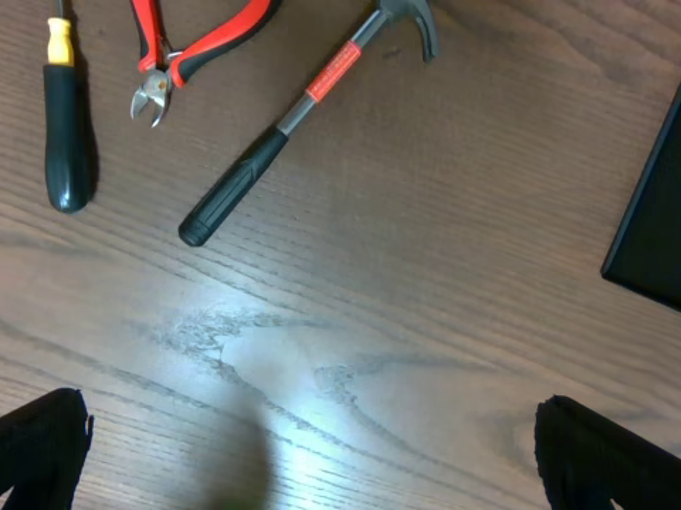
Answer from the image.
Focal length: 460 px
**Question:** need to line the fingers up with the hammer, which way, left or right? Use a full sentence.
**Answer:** With respect to the fingers, the hammer is located on the left.

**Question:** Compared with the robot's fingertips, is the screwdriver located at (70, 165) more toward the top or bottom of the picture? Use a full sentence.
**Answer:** The screwdriver located at (70, 165) is nearer the top of the picture than the robot's fingertips.

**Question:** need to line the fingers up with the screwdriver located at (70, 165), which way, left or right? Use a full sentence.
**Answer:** With respect to the fingers, the screwdriver is located on the left.

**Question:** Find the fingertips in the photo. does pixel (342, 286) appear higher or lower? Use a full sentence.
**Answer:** In the photo, pixel (342, 286) appears higher than the fingertips.

